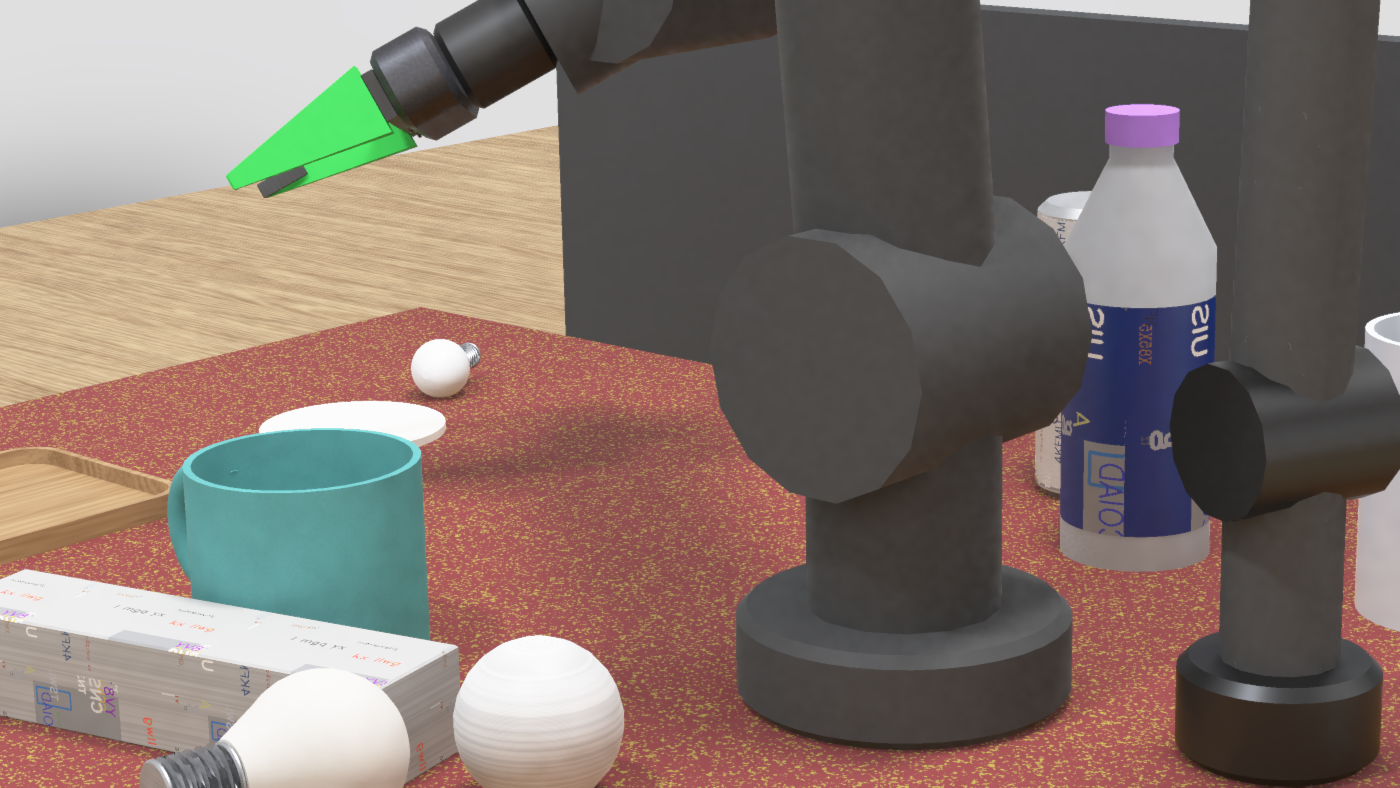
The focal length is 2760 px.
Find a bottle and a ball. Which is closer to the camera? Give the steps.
Bottle: pixel (1136, 353), depth ~ 112.0 cm
Ball: pixel (538, 716), depth ~ 88.8 cm
Compare the depths: 88.8 < 112.0
Closer to the camera: ball
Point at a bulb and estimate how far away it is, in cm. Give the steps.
Position in the image: (443, 366)
Edge pixels: (424, 392), (456, 344)
Span in the image = sqrt((456 - 424)**2 + (392 - 344)**2) = 58 px
Real span ~ 3.0 cm
Distance from the camera = focal length * real span / span in the image = 2760 * 3.0 / 58 = 142.8 cm
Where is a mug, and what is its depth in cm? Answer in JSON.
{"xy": [307, 533], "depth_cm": 99.5}
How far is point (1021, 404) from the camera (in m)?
0.97
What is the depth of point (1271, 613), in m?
0.92
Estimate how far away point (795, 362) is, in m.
0.95
